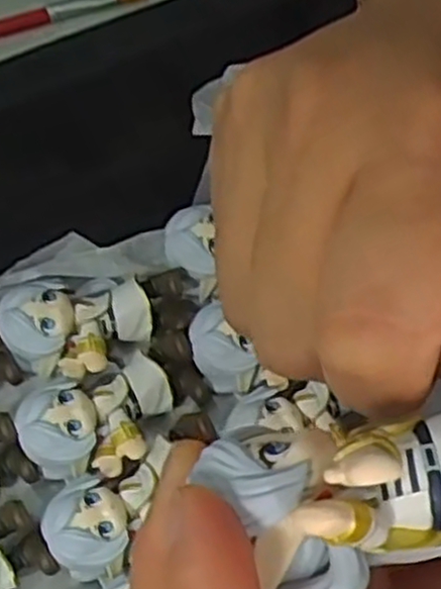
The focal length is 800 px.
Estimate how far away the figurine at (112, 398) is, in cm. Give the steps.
Opposite edges: (20, 448), (199, 372)
Actual span: about 6.4 cm
Span in the image = sqrt((199 - 20)^2 + (448 - 372)^2) = 194 px
Depth = focal length * actual span / span in the image = 800 * 6.4 / 194 = 26.4 cm
